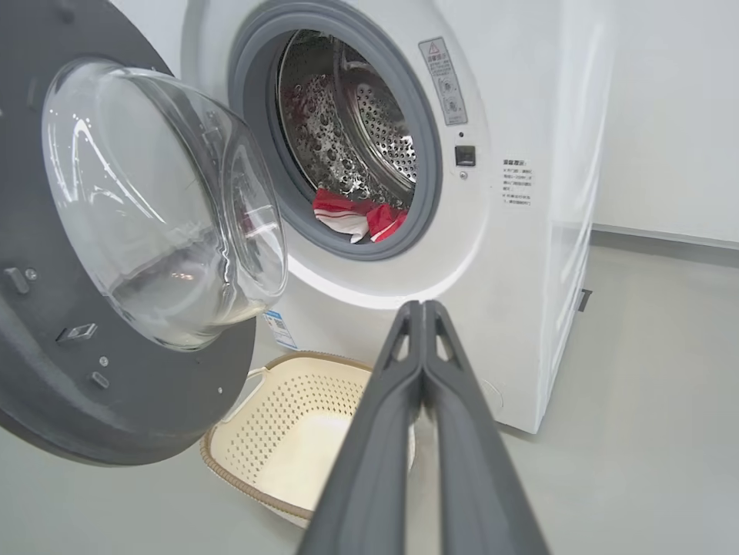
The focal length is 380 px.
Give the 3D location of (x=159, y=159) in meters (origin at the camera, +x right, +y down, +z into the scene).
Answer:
(-0.165, -0.093, 0.312)

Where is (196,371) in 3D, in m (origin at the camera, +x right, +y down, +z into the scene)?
(-0.157, 0.086, 0.361)

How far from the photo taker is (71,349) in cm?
23.7

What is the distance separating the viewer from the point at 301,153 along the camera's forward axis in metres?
0.607

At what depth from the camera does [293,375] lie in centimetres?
63.7

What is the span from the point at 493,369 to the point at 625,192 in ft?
1.932

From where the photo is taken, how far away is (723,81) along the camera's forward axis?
0.585 m

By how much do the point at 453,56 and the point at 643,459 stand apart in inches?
22.75

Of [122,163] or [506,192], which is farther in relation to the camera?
[506,192]

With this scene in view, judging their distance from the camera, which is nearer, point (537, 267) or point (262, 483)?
point (537, 267)

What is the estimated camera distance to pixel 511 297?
1.361 ft

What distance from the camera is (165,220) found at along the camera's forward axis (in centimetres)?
31.1

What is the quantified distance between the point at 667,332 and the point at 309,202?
68.9 cm

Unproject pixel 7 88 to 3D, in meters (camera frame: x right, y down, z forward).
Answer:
(-0.212, -0.111, 0.229)

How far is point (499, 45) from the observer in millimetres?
278

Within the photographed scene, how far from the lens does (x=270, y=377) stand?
618mm

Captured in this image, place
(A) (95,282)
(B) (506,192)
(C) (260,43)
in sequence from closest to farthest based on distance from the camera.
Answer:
(A) (95,282), (B) (506,192), (C) (260,43)

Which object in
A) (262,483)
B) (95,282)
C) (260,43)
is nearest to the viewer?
(95,282)

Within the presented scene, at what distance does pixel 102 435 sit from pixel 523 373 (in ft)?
1.409

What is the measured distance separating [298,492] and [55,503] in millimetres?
428

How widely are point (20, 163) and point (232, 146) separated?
19.0 centimetres

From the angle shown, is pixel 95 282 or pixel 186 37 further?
pixel 186 37

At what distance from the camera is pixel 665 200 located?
0.755 m
